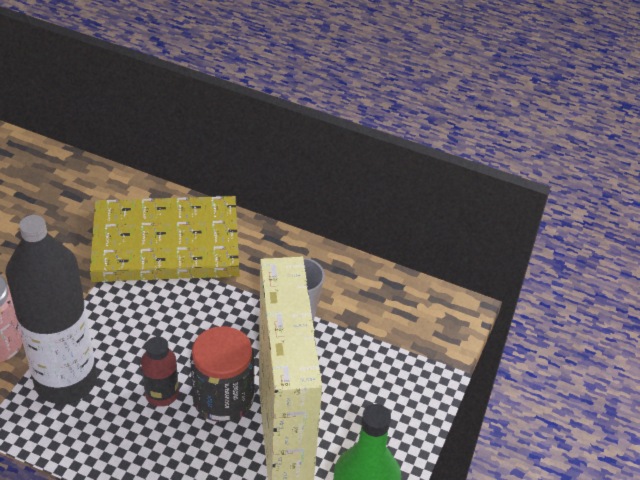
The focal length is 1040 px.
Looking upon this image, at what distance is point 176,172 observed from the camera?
6.342ft

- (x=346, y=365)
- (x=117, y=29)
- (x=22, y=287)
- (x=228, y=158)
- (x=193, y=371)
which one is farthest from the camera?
(x=117, y=29)

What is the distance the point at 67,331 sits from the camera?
1.333 meters

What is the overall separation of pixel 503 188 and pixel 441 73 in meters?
2.007

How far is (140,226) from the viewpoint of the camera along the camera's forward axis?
1642 millimetres

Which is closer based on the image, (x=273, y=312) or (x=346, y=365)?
(x=273, y=312)

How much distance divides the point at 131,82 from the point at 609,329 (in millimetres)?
1578

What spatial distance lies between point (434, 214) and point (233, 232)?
13.32 inches

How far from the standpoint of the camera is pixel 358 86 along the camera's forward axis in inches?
137.47

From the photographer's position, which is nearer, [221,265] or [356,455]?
[356,455]

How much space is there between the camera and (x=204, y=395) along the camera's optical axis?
138.4cm

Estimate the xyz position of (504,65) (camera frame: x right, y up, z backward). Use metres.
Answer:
(0.643, 0.608, -3.614)

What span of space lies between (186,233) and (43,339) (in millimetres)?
366

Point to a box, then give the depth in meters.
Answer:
[288, 371], 1.159 meters

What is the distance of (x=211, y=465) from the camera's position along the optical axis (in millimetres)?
1379

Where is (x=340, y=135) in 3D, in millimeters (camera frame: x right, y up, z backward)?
(34, 171, -1695)

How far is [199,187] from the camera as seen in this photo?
1933 mm

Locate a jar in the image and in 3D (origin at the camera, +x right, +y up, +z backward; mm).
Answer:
(222, 374), at (-127, -175, -1346)

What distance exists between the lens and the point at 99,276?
1582 mm
